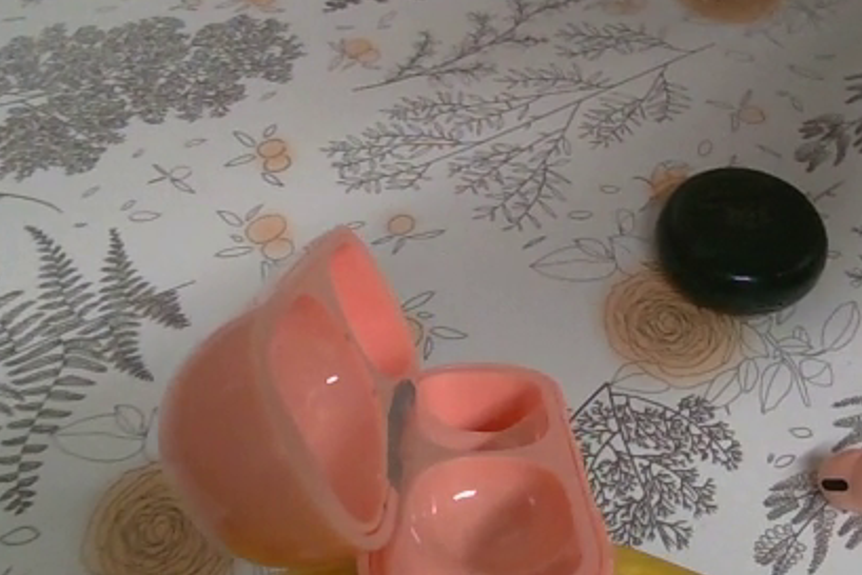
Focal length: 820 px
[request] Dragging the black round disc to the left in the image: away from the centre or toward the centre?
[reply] toward the centre
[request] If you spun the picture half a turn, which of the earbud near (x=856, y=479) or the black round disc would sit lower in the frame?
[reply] the black round disc
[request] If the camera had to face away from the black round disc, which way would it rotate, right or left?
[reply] left
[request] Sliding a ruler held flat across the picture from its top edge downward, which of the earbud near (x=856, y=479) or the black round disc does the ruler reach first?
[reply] the black round disc
